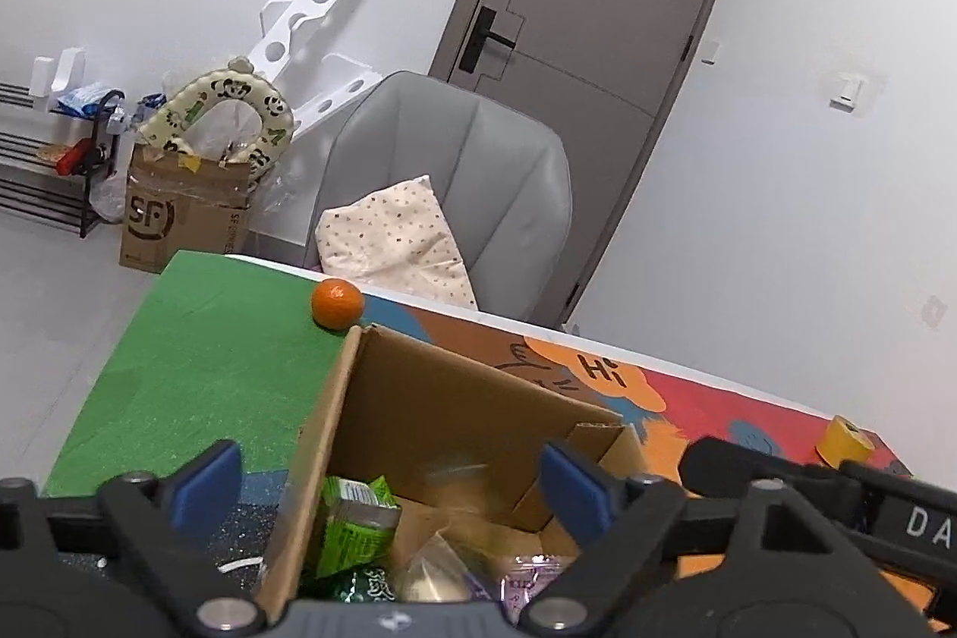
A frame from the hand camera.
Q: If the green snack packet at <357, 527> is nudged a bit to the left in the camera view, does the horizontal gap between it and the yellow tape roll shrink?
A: no
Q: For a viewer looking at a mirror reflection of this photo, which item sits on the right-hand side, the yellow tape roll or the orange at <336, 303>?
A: the orange
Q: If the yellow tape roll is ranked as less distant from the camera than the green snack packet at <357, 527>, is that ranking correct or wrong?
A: wrong
